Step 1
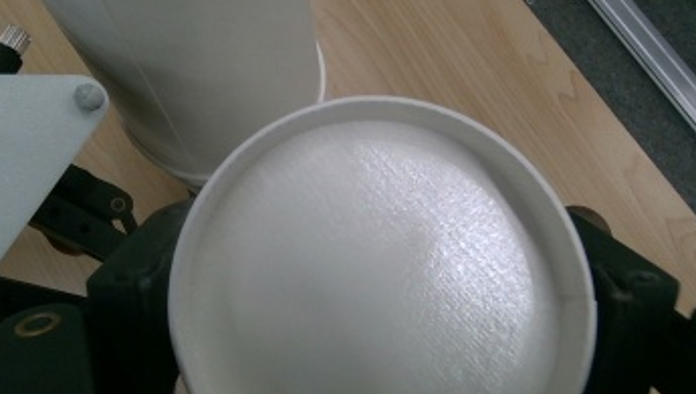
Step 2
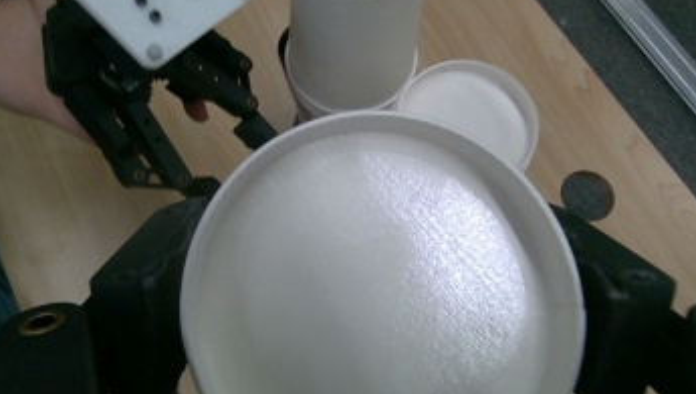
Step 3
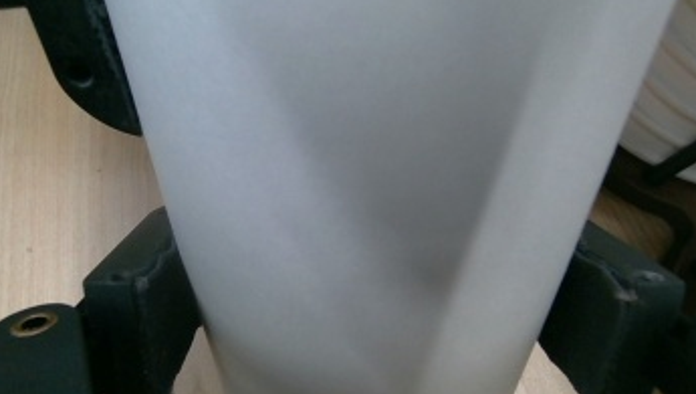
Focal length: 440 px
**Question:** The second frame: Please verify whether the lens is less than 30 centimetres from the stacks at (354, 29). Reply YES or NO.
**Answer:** YES

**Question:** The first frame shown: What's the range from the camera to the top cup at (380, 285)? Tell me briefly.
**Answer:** 7.5 centimetres from the camera.

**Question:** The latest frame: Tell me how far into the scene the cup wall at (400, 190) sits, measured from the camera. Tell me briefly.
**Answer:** Somewhere near 5.0 centimetres.

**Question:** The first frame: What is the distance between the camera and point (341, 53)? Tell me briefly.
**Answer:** 34.4 centimetres, roughly.

